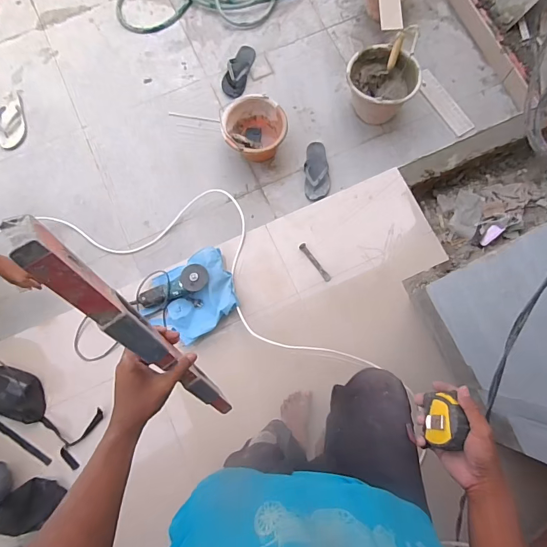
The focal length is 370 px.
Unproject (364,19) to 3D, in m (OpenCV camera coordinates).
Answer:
(0.413, -1.140, 1.680)

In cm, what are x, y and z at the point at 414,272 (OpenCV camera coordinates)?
(52.4, -0.1, 133.6)

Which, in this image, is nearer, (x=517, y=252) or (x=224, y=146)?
(x=517, y=252)

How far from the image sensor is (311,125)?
5.229 feet

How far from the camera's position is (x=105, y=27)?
176.8 cm

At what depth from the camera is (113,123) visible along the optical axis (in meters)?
1.671

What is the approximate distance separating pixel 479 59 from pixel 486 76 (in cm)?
9.1

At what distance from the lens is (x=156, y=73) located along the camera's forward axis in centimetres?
171.1

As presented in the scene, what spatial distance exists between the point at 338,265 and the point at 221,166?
25.21 inches

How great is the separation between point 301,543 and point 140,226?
143.0 cm

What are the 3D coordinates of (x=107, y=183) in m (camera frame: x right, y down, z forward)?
(-0.687, -0.373, 1.608)

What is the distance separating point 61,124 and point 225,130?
2.538 feet

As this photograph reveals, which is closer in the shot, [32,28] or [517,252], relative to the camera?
[517,252]

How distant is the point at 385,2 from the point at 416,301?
1.227 meters

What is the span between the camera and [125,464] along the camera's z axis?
443mm

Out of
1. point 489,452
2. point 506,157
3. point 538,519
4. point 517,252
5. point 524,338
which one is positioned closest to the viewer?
point 489,452

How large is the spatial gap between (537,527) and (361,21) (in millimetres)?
2055

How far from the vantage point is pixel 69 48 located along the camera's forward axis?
1.751m

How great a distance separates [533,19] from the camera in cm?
163.3

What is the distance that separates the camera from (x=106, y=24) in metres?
1.771

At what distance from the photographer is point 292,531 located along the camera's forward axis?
300mm

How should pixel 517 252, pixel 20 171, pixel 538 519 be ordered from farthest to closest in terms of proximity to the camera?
pixel 20 171
pixel 538 519
pixel 517 252
